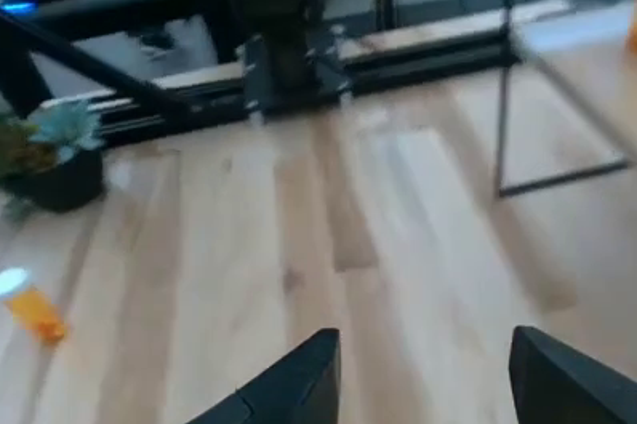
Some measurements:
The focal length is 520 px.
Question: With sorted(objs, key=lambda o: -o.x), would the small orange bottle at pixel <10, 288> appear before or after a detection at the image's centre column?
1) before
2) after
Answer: 2

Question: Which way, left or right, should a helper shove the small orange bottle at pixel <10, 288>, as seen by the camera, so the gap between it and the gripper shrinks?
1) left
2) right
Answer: 2

